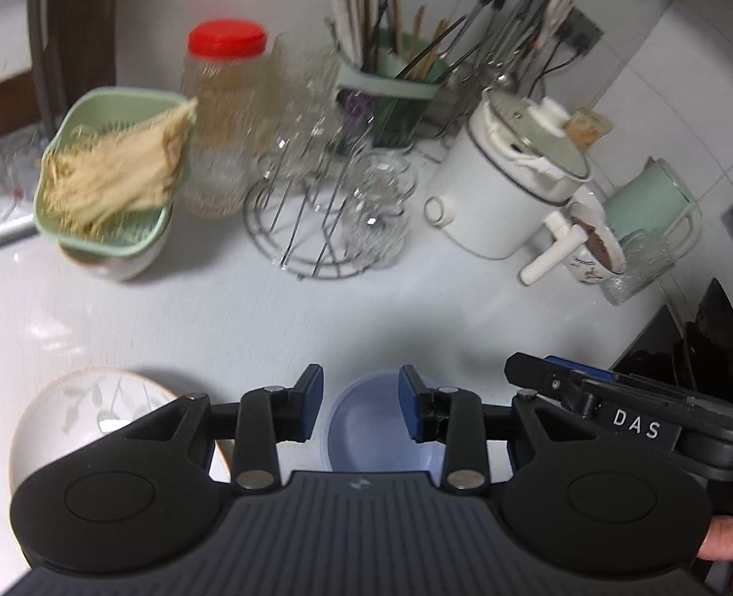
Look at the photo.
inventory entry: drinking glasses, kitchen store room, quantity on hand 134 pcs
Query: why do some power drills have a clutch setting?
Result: the clutch limits the torque so the drill doesn't overdrive or strip the screw.
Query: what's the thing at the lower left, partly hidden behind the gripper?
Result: a white plate with a leaf pattern
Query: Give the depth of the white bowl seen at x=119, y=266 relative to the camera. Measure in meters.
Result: 0.236
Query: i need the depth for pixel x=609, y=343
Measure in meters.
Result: 0.506
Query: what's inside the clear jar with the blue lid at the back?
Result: the clear jar's lid is actually red, not blue, and it's hard to tell if there's anything in it.
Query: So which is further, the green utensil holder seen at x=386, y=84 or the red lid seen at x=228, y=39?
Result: green utensil holder
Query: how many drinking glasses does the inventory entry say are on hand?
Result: the entry lists 134 pcs on hand.
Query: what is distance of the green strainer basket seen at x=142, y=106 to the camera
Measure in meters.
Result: 0.223
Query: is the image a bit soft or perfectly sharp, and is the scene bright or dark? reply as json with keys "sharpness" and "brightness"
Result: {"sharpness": "a bit soft", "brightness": "bright"}
